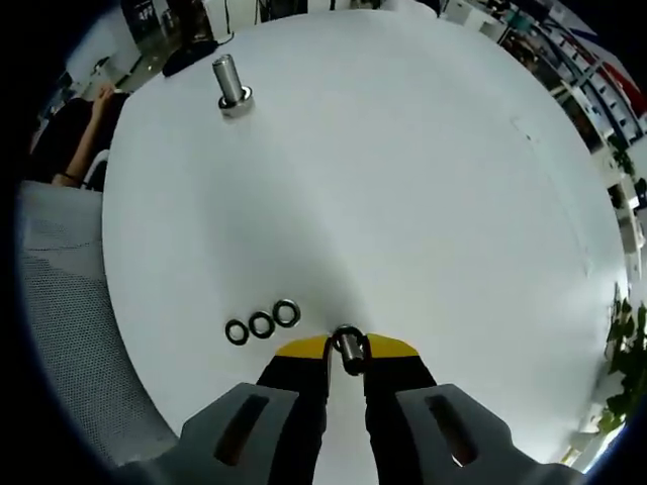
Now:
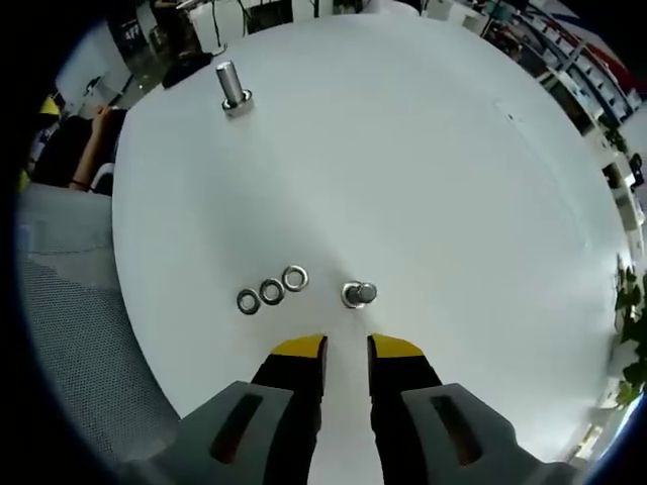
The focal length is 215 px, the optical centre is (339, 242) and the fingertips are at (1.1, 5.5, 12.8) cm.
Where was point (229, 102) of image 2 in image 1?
[227, 100]
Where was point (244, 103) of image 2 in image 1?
[243, 102]
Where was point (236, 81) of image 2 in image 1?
[234, 77]
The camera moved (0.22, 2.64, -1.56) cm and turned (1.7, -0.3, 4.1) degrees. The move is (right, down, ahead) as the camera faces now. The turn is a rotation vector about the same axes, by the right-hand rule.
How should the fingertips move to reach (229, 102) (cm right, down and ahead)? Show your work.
Match in image 1: (227, 100)
Lens distortion: too large to triangulate
Depth by eye ≈ 17.3 cm
Right of the camera ≈ -11.8 cm
Down from the camera ≈ -15.2 cm
From the fingertips = (right, down, depth) - fingertips = (-11.8, -15.2, 17.3) - (1.1, 5.5, 12.8) = (-12.9, -20.7, 4.5) cm
Is that point where the fingertips would close? no
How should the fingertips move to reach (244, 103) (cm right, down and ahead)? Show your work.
Match in image 1: (243, 102)
Lens distortion: too large to triangulate
Depth by eye ≈ 17.8 cm
Right of the camera ≈ -10.2 cm
Down from the camera ≈ -14.9 cm
From the fingertips = (right, down, depth) - fingertips = (-10.2, -14.9, 17.8) - (1.1, 5.5, 12.8) = (-11.3, -20.4, 5.0) cm
Is that point where the fingertips would close? no
